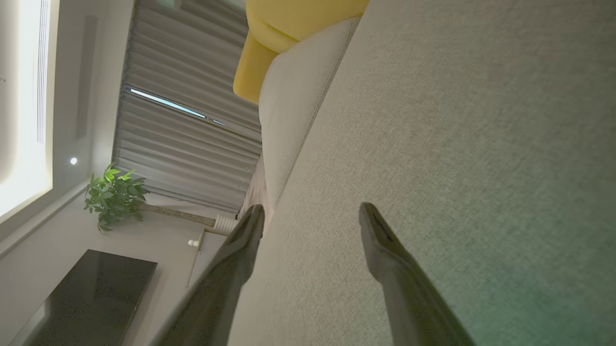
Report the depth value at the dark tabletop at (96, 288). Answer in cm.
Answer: 216.6 cm.
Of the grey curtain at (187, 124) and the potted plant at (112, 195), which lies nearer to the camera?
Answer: The potted plant.
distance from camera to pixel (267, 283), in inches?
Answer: 13.7 in.
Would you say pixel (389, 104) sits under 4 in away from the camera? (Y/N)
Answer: N.
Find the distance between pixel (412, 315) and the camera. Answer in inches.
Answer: 2.4 in.
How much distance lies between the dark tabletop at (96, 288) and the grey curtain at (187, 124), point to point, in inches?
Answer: 91.2 in.
